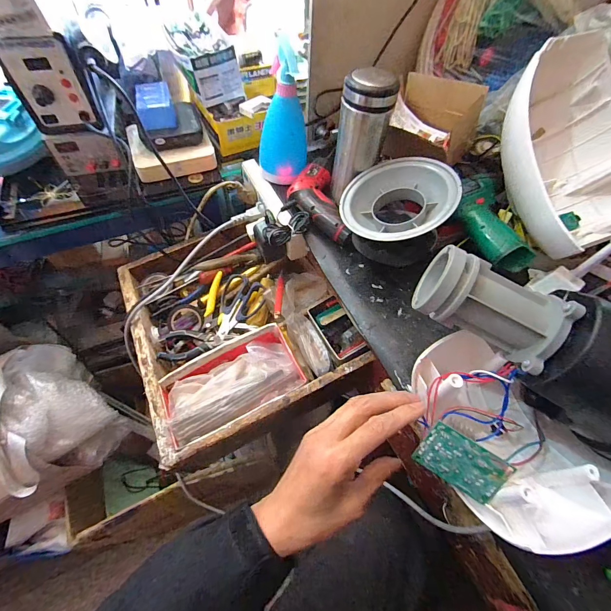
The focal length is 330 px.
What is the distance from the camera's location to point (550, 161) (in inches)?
20.36

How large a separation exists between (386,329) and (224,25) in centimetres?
101.5

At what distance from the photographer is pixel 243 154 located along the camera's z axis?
0.659 meters

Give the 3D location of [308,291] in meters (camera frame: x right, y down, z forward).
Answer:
(0.006, -0.026, 0.620)

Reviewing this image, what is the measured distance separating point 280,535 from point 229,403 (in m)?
0.241

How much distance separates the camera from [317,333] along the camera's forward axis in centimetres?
54.8

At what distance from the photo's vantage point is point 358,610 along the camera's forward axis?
423 millimetres

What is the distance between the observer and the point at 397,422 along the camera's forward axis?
0.924ft

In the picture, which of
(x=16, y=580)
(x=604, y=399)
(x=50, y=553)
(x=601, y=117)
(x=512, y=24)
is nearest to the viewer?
(x=604, y=399)

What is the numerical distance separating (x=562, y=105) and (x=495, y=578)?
0.642 meters

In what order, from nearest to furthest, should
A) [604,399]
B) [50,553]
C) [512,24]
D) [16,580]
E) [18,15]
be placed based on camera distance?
[604,399], [18,15], [512,24], [50,553], [16,580]

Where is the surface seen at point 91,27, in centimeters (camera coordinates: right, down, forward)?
(-126.7, -164.5, 194.9)

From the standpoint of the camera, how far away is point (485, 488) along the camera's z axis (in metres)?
0.286

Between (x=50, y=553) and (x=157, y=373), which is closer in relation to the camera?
(x=157, y=373)

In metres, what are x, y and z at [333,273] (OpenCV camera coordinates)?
(0.042, -0.048, 0.499)

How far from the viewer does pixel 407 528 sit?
1.519ft

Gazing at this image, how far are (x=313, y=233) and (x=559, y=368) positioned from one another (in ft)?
1.194

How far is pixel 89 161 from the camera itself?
58.3cm

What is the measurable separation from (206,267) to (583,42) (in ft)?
2.092

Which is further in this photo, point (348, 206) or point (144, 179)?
point (144, 179)

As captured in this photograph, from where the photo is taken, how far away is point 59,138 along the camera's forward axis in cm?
54.5

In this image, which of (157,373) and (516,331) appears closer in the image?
(516,331)

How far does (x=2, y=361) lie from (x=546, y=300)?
2.895 feet
